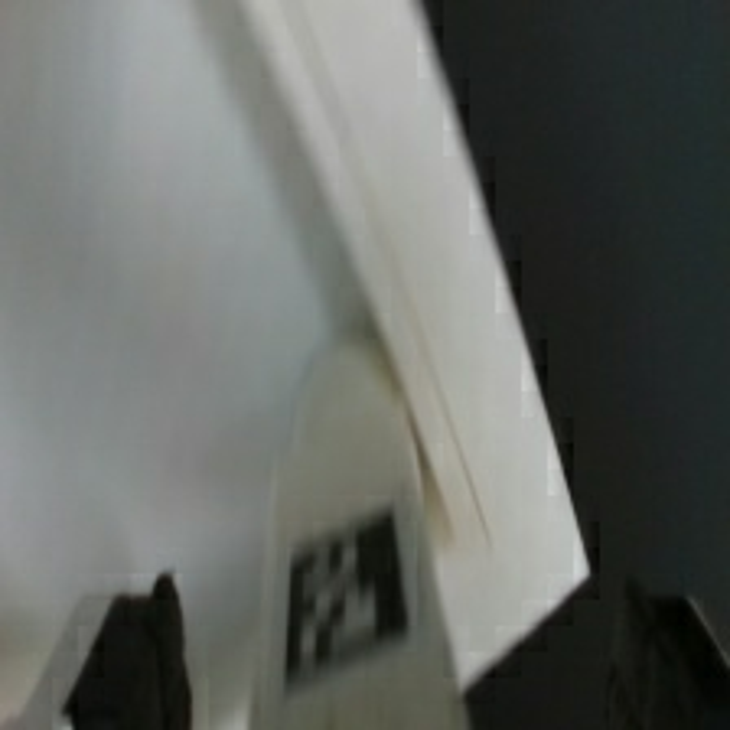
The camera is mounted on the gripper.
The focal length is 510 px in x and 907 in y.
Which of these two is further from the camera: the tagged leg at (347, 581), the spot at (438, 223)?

spot at (438, 223)

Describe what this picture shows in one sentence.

A blurry close-up shows a pale, round-ended piece with a black-and-white square marker on it, lying beside a long whitish bar with a dark area to the right and dark gripper fingertips at the bottom edges.

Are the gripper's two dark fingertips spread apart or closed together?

They are spread apart.

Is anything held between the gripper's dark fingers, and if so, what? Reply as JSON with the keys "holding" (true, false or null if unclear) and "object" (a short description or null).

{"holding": null, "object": null}

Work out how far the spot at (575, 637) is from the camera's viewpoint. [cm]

18.1

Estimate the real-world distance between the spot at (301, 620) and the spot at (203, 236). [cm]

7.4

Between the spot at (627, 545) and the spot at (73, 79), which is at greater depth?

spot at (627, 545)

